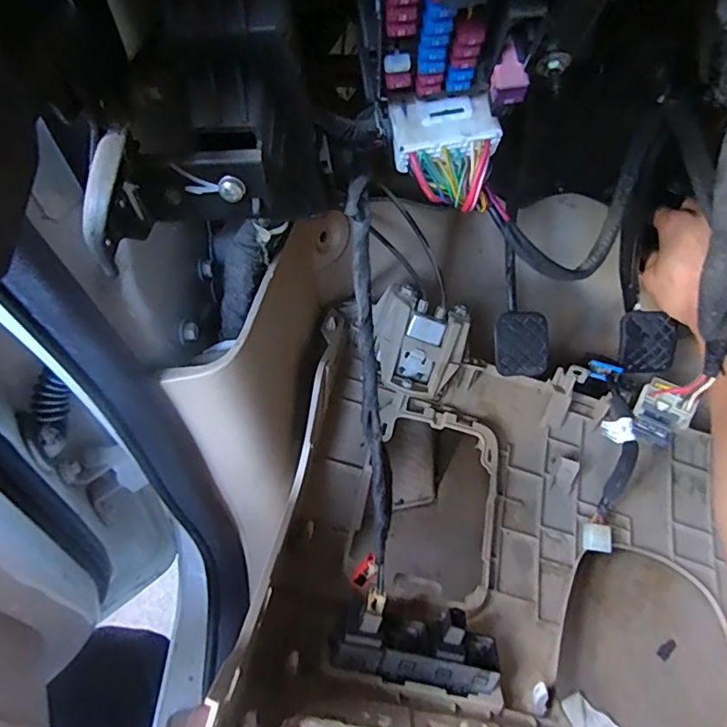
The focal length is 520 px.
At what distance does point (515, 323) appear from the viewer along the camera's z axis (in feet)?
1.620

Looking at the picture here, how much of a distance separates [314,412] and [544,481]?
0.239 m

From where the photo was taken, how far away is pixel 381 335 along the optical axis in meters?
0.481

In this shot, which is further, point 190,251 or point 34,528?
point 34,528

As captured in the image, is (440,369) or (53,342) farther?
(440,369)

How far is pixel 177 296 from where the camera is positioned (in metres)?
0.311

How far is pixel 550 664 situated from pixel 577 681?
0.293 ft

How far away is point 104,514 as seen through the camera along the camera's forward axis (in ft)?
1.683

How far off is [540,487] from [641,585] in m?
0.155

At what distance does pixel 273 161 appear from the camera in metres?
0.208

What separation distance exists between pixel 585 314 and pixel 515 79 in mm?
465

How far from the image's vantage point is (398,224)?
1.674 feet

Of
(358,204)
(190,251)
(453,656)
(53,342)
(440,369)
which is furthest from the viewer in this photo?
(440,369)

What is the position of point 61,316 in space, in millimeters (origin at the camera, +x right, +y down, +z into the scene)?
(-124, -20, 225)

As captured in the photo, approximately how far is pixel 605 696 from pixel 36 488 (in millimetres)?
496

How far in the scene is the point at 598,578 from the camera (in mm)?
526

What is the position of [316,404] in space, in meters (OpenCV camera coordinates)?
(-0.035, 0.030, 0.409)

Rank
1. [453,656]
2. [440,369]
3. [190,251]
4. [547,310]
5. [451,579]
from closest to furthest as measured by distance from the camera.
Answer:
[190,251]
[453,656]
[440,369]
[451,579]
[547,310]

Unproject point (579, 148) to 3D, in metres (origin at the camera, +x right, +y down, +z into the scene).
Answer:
(0.250, -0.248, 0.568)

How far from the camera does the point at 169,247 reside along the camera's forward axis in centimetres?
30.0

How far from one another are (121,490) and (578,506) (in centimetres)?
41.9

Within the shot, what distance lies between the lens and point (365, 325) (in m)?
0.316

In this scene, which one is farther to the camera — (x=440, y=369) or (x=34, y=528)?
(x=440, y=369)
